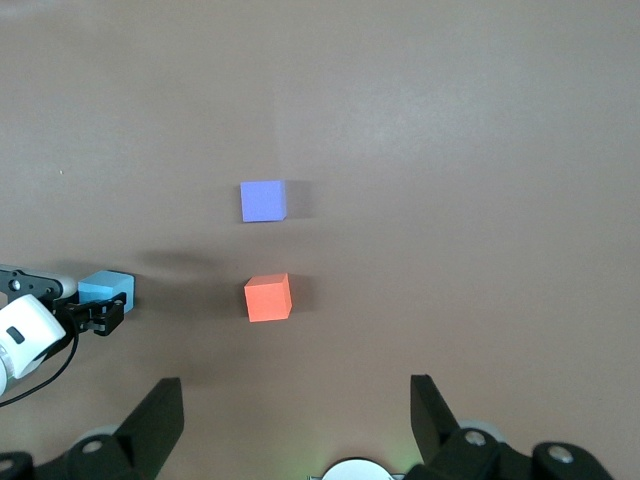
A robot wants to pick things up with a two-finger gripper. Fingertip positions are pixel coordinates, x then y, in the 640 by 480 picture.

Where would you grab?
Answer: [[266, 270], [275, 320]]

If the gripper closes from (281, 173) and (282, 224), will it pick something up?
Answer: Yes

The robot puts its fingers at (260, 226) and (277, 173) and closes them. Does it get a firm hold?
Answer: Yes

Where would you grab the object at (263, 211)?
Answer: [[254, 226], [273, 173]]

